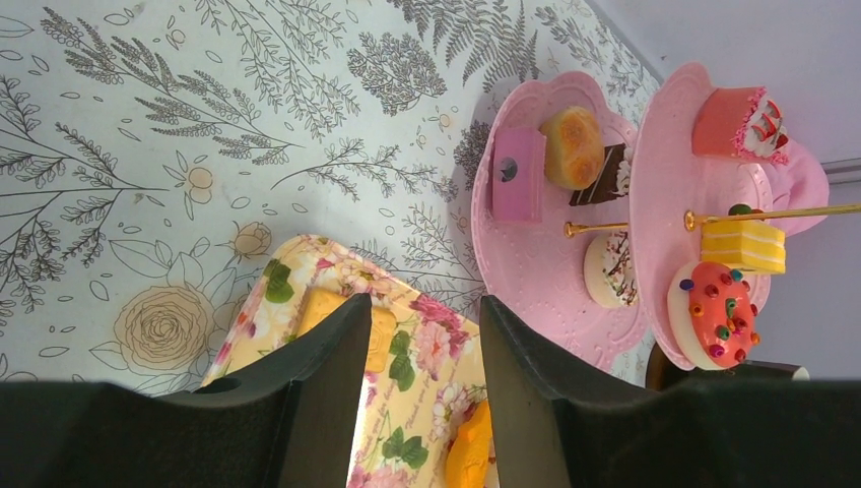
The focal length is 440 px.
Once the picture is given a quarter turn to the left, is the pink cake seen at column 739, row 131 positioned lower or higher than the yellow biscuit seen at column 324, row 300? Higher.
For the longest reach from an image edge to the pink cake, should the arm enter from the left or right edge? Left.
